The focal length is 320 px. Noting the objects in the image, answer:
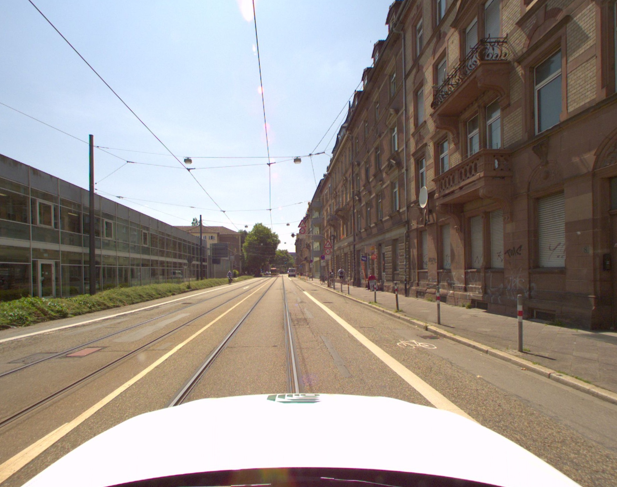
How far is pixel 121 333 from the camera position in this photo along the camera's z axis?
7583 mm

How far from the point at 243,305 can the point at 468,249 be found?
9.35m

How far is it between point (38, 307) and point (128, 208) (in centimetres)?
1814

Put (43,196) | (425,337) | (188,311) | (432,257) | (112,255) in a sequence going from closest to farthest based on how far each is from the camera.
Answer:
1. (425,337)
2. (188,311)
3. (432,257)
4. (43,196)
5. (112,255)

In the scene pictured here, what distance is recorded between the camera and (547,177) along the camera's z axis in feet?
29.4

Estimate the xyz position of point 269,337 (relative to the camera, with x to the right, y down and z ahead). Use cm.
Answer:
(-92, 215, 725)

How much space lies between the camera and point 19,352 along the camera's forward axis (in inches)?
224

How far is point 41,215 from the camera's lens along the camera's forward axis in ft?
59.1

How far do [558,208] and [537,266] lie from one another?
62.1 inches

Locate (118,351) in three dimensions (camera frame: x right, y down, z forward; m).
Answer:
(-3.61, 2.02, 5.75)

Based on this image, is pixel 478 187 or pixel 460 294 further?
pixel 460 294

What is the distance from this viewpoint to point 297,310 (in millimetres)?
12279

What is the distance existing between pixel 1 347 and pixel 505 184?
13.3 metres

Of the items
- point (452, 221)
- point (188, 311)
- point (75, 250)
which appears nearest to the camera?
point (188, 311)

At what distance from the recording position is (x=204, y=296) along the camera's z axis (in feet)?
63.9

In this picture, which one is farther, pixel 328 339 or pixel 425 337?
pixel 425 337

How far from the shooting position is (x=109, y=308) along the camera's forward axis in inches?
535

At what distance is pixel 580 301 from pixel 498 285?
2.98m

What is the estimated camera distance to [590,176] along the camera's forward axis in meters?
7.75

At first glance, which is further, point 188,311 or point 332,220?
point 332,220

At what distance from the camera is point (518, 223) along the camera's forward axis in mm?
9877

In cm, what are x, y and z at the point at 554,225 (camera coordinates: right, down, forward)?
(641, -42, 899)

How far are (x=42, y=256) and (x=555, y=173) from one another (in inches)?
879
